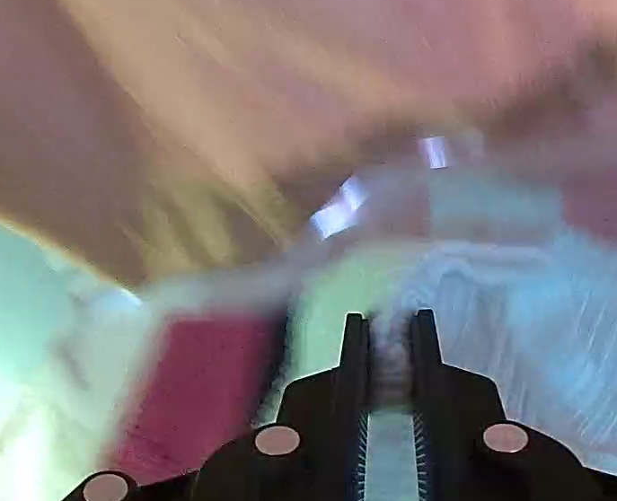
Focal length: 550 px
Operator: Is the spot at pixel [451, 239] further away from the camera than the spot at pixel [166, 42]? Answer in JSON.
Robot: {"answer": true}
Operator: What's the depth of the spot at pixel [263, 256] in this frame, in mm? Answer in JSON.
Robot: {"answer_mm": 362}
Operator: If you measured from the camera, would the spot at pixel [312, 108] or the spot at pixel [87, 186] be closer? Answer in JSON.
Robot: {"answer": "spot at pixel [312, 108]"}
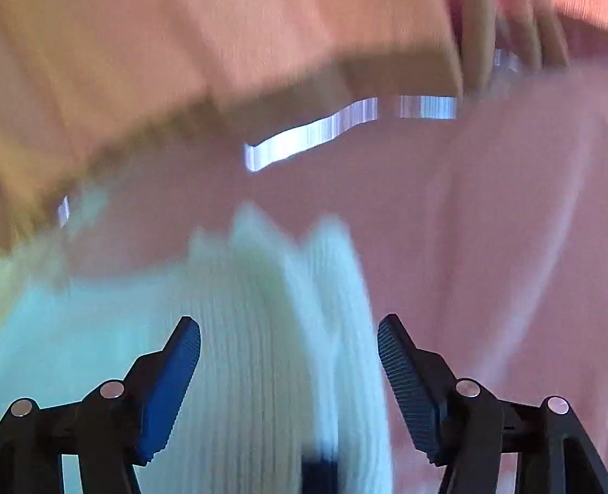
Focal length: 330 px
Operator: Is the spot at pixel [138, 176] further away from the camera than the spot at pixel [264, 221]? Answer in JSON.
Robot: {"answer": true}
Operator: What's the depth of the spot at pixel [21, 191] in this frame, in mm? Answer in JSON.
Robot: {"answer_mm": 411}
Operator: If you measured from the camera, would the spot at pixel [448, 42] or the spot at pixel [177, 61] be closer? Answer in JSON.
Robot: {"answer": "spot at pixel [448, 42]"}
